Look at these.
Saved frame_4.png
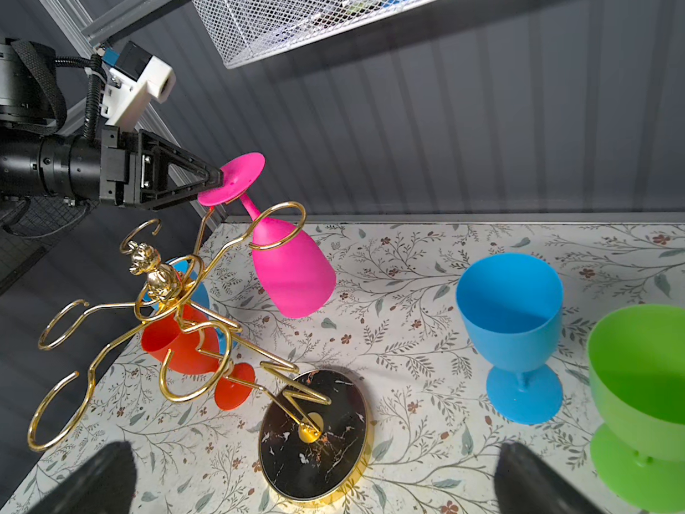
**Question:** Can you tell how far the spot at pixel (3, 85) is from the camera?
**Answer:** Approx. 11.2 in

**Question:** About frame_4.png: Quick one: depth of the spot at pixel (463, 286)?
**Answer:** Approx. 14.1 in

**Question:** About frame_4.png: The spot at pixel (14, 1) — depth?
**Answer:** Approx. 24.5 in

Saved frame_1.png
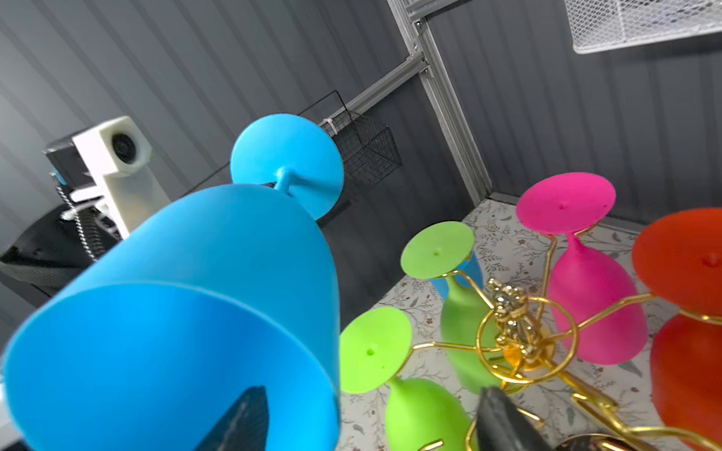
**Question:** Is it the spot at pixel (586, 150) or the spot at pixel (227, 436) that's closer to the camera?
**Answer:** The spot at pixel (227, 436)

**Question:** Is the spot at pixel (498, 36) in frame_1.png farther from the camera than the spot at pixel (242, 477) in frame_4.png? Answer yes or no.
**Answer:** Yes

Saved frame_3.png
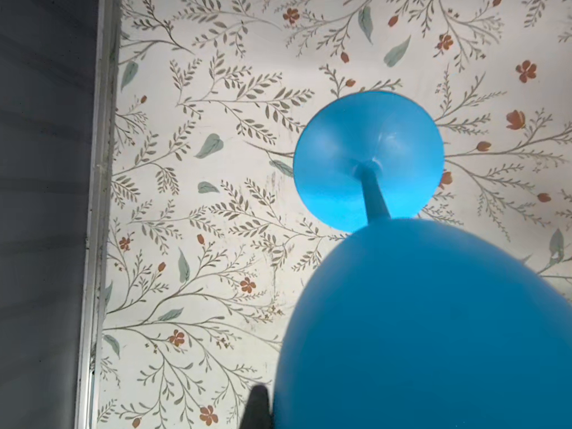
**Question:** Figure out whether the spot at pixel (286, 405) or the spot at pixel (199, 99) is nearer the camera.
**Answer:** The spot at pixel (286, 405)

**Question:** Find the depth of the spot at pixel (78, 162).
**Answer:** Approx. 16.8 in

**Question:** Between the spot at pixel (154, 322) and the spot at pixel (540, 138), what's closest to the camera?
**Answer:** The spot at pixel (540, 138)

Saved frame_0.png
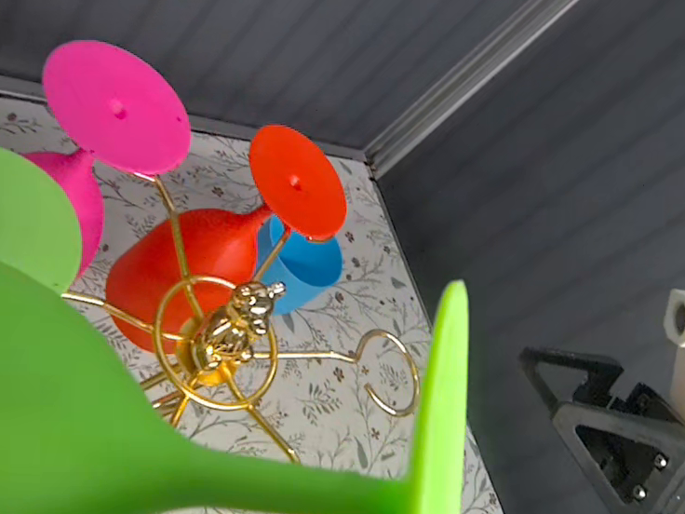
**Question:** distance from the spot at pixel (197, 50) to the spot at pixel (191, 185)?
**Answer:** Approx. 5.9 in

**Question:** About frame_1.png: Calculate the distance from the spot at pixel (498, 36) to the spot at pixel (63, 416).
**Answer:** Approx. 28.6 in

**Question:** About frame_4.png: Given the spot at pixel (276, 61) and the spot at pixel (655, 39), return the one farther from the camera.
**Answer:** The spot at pixel (276, 61)

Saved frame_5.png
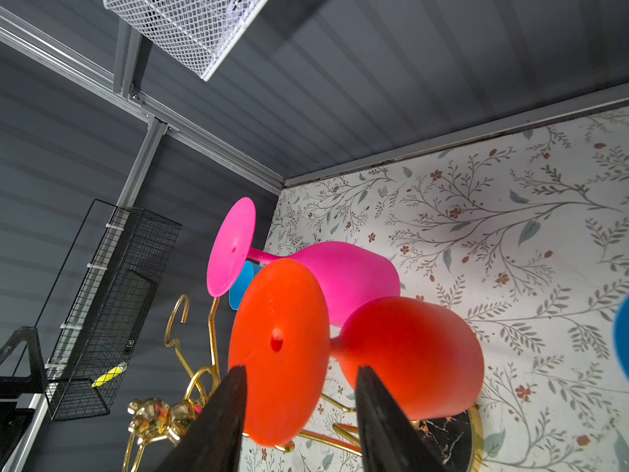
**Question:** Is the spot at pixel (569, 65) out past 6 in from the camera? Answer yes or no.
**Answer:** Yes

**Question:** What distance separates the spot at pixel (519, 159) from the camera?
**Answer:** Approx. 14.2 in

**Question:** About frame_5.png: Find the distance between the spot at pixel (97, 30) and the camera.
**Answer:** Approx. 17.9 in

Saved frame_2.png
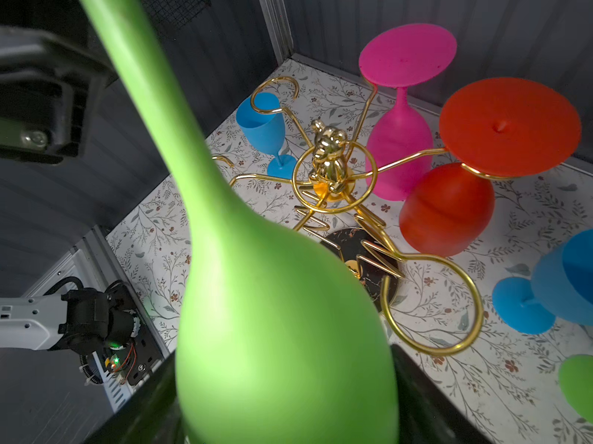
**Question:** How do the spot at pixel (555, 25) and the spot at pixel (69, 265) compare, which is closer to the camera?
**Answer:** The spot at pixel (555, 25)

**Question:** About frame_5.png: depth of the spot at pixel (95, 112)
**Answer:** Approx. 22.8 in

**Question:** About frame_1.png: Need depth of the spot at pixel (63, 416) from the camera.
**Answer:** Approx. 3.9 in

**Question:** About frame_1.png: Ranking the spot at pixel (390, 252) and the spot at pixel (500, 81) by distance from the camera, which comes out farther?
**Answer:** The spot at pixel (390, 252)

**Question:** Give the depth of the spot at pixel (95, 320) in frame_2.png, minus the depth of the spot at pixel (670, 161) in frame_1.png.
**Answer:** -4.3 in

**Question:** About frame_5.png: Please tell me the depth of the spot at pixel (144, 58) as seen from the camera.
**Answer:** Approx. 19.3 in

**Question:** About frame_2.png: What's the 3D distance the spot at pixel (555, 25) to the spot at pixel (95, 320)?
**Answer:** Approx. 32.2 in

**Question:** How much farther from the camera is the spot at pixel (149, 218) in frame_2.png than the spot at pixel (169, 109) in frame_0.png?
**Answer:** 10.6 in

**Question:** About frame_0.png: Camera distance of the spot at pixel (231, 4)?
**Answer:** Approx. 27.7 in

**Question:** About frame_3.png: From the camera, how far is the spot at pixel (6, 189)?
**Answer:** Approx. 13.3 in

